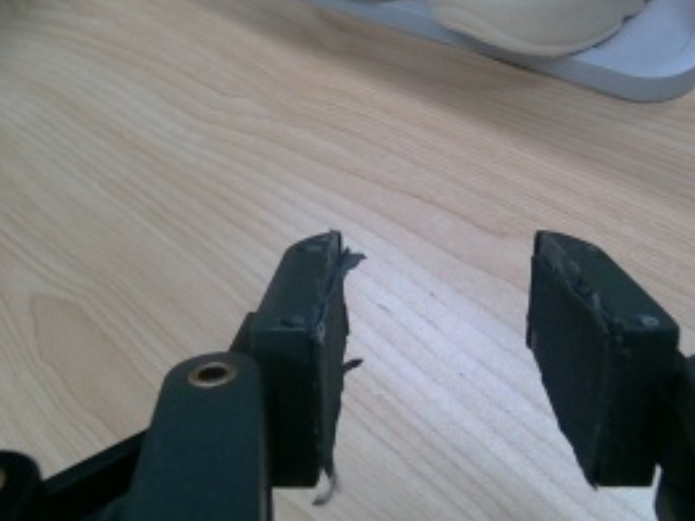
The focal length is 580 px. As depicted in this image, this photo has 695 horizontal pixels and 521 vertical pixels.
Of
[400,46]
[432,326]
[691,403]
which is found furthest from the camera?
[400,46]

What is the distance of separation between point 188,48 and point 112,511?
0.991 ft

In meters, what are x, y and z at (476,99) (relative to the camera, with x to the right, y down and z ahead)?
(0.057, -0.070, 0.245)

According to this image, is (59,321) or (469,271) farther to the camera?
(59,321)

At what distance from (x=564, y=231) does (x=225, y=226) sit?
0.135m

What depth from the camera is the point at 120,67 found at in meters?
0.331

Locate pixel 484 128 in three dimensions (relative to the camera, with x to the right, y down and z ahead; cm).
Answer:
(5.8, -5.5, 23.5)

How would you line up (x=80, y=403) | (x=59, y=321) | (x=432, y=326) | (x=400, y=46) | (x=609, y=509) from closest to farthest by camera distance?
(x=609, y=509)
(x=432, y=326)
(x=80, y=403)
(x=59, y=321)
(x=400, y=46)

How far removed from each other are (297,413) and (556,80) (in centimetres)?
21.2

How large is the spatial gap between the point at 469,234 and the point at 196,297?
10.7 centimetres

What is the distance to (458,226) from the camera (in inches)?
8.33

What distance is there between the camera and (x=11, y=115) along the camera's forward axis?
334mm

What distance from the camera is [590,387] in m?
0.078

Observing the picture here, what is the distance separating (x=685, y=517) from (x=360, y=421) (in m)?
0.124

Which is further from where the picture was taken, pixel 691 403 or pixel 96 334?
pixel 96 334

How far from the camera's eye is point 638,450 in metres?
0.076

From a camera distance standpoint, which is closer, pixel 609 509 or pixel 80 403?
pixel 609 509

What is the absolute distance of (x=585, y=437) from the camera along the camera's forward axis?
8.1 centimetres

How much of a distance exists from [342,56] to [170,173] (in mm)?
101

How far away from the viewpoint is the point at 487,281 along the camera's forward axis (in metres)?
0.196

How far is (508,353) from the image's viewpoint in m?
0.180

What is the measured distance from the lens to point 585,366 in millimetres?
80

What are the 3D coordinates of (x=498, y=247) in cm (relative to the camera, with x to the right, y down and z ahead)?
(5.4, -0.5, 20.2)
